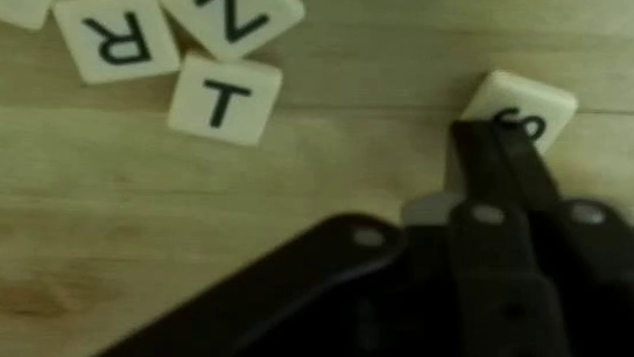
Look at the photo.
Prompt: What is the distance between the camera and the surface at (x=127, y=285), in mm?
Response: 209 millimeters

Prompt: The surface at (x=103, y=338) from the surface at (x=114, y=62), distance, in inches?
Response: 3.8 inches

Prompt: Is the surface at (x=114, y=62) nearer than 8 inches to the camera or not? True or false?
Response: True

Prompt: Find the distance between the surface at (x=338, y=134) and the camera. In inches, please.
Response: 6.9 inches

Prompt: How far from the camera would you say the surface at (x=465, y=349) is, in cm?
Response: 9.2 centimeters

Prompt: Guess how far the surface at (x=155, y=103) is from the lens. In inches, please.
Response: 6.6 inches

